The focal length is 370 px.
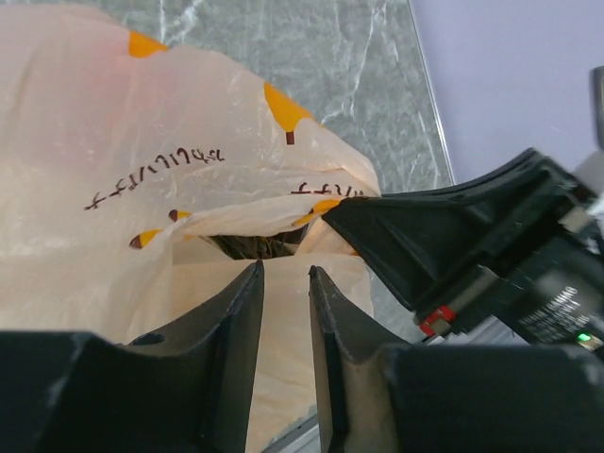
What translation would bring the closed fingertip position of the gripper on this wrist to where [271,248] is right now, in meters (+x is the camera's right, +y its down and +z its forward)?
(-0.012, -0.006, 0.072)

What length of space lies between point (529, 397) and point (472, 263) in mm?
166

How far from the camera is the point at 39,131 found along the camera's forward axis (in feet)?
0.66

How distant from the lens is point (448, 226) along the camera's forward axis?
19.4 cm

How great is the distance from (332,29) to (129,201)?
0.38 meters

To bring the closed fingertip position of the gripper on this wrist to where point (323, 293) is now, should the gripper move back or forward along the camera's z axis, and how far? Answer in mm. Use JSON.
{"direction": "back", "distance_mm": 39}

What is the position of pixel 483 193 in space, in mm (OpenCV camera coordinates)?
(88, -17, 176)

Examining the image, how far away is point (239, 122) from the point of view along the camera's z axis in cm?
21.5

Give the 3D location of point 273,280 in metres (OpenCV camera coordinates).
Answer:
(-0.015, 0.028, 0.203)

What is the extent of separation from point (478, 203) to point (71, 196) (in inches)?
8.46

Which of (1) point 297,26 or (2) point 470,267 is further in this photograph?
(1) point 297,26

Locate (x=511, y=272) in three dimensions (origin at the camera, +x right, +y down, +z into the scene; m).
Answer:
(0.097, 0.020, 0.169)

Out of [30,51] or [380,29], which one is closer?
[30,51]

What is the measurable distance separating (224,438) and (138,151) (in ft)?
0.57

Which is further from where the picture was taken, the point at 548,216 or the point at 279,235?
the point at 279,235

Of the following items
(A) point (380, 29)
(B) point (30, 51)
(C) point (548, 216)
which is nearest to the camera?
(C) point (548, 216)

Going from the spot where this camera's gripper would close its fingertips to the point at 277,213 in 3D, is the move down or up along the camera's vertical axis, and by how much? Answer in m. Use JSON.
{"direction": "up", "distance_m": 0.026}

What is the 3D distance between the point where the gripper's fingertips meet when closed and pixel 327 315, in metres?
0.06

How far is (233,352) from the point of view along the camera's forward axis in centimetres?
9.0

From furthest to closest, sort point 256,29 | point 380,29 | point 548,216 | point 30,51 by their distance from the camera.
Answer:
point 380,29
point 256,29
point 30,51
point 548,216

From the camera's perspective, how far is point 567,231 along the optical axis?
6.08 inches

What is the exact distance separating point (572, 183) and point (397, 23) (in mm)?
486

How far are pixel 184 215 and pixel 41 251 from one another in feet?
0.26

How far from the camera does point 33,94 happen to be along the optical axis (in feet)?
0.65

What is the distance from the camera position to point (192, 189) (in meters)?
0.20

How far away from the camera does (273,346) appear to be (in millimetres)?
205

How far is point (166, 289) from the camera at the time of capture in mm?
201
